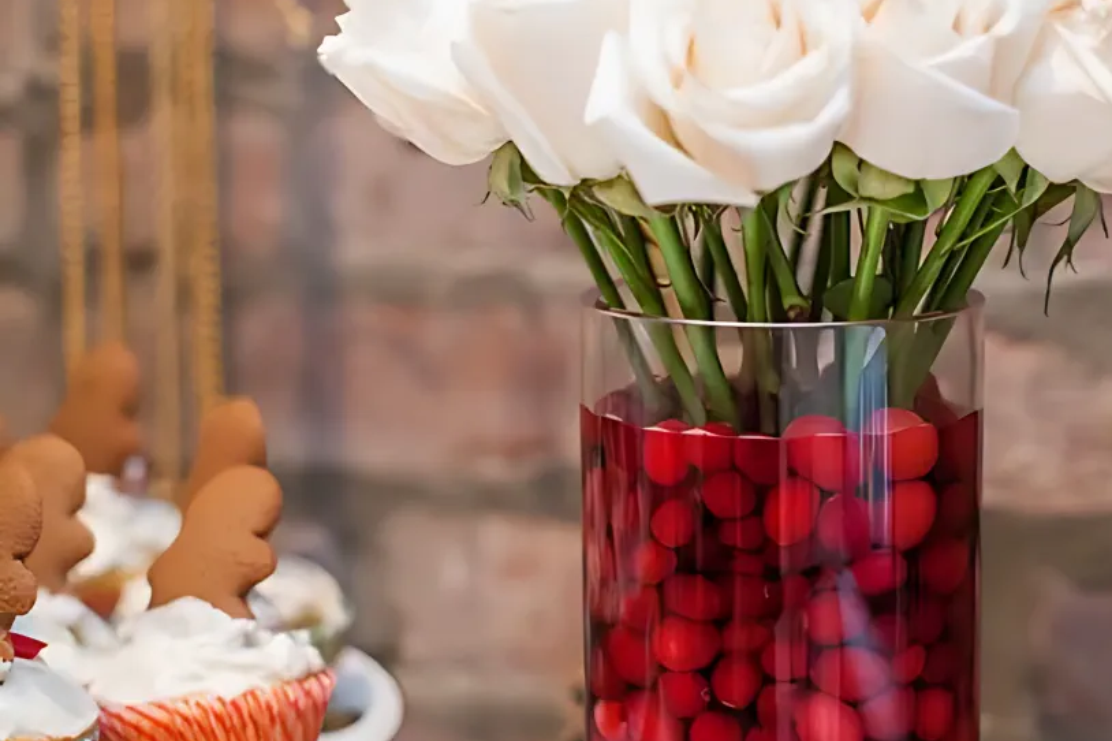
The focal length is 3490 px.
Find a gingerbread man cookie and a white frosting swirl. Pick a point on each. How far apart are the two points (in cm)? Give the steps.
Gingerbread man cookie: pixel (223, 543), depth: about 94.3 cm
White frosting swirl: pixel (187, 656), depth: about 92.0 cm
Difference in the image plane: about 3.0 cm
Depth difference = 94.3 - 92.0 = 2.3 cm
Total distance = sqrt(difference in the image plane^2 + depth difference^2) = sqrt(3.0^2 + 2.3^2) = 3.8 cm
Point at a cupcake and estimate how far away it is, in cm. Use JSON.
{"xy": [206, 674], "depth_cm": 91.5}
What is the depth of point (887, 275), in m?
0.84
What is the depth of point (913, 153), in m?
0.78
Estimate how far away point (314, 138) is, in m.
1.09
